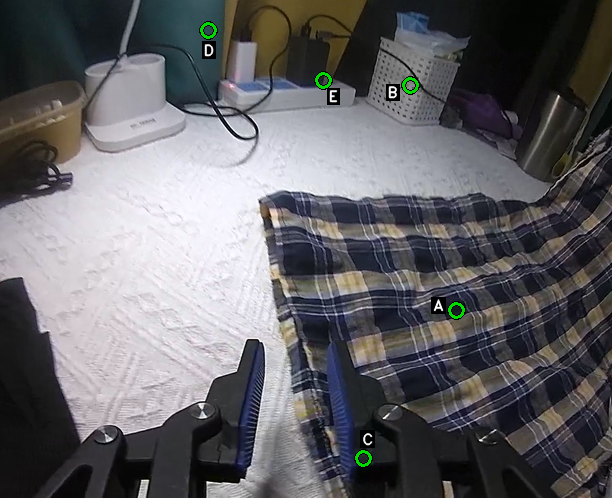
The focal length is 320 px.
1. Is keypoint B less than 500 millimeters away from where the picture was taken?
yes
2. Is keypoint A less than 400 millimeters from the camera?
yes
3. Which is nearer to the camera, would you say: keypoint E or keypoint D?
keypoint D
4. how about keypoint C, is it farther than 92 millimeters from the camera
no
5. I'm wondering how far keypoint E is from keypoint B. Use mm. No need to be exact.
128 millimeters
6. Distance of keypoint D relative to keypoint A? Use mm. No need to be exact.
361 millimeters
